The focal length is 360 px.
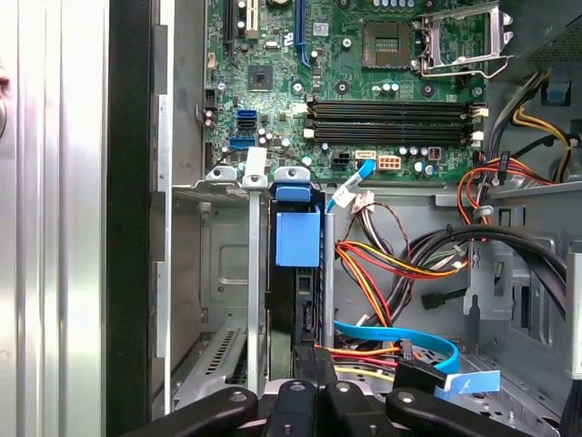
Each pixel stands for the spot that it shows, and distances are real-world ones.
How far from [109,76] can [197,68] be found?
15.2 cm

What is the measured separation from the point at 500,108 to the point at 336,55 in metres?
0.155

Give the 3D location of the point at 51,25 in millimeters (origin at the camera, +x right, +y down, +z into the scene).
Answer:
(-222, -183, 329)

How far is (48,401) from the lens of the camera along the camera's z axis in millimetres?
334

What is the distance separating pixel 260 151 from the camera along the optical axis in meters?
0.257

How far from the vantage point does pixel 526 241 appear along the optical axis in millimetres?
232

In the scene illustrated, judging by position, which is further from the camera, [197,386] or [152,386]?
[197,386]

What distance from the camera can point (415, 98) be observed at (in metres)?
0.312

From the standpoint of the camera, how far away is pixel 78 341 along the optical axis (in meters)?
0.334

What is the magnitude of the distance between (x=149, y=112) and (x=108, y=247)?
6.2 centimetres

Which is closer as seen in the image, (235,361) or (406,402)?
(406,402)

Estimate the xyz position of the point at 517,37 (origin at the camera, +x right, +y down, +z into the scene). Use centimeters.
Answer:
(17.8, -14.5, 27.9)

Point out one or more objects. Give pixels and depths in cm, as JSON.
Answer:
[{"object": "disk", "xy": [305, 305], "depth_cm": 17.9}]

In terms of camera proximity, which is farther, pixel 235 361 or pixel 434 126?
pixel 434 126

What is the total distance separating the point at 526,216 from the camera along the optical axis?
25.6cm

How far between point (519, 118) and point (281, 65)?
7.88 inches

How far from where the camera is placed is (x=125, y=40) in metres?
0.157

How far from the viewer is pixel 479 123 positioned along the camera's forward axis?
0.956 feet
